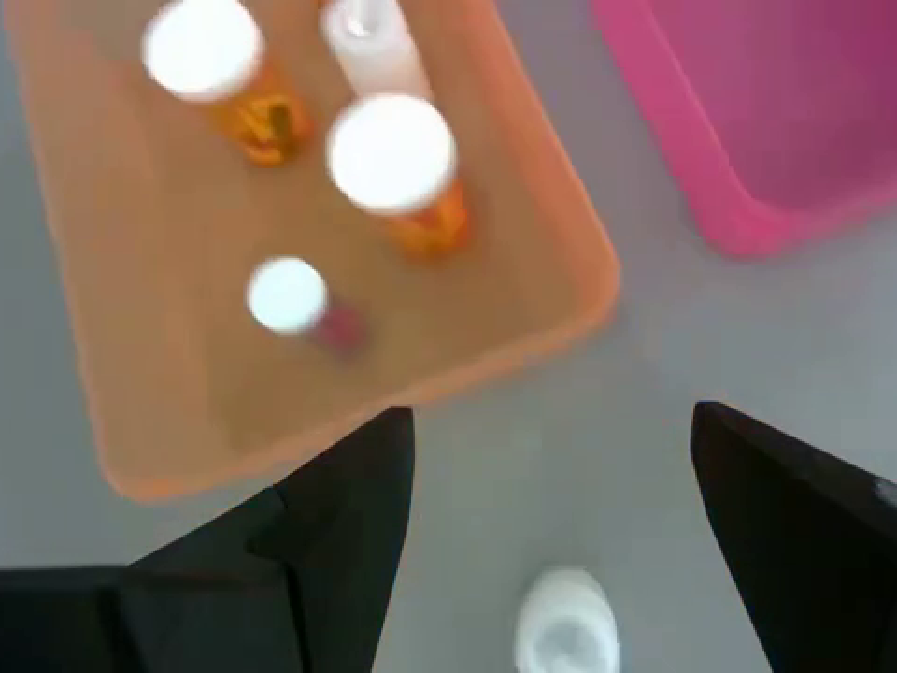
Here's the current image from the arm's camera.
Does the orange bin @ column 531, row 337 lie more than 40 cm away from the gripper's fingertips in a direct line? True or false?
False
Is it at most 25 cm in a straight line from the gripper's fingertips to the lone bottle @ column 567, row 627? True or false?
True
